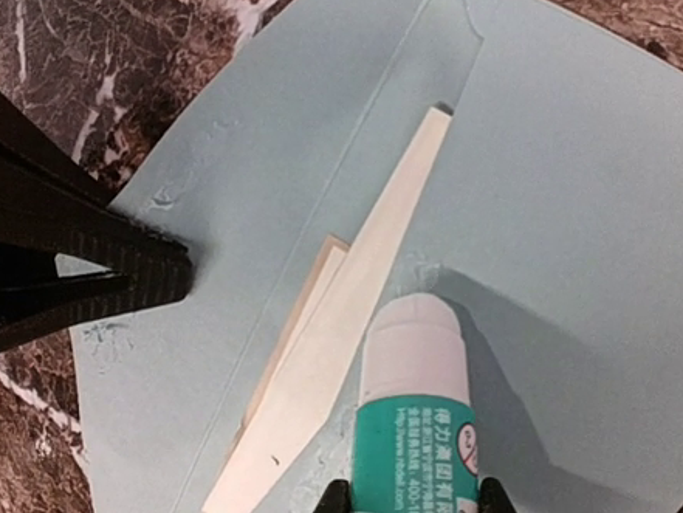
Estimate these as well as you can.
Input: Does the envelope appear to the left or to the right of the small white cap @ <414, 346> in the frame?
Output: right
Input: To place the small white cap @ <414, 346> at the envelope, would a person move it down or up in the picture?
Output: up
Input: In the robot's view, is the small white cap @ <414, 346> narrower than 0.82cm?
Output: nope
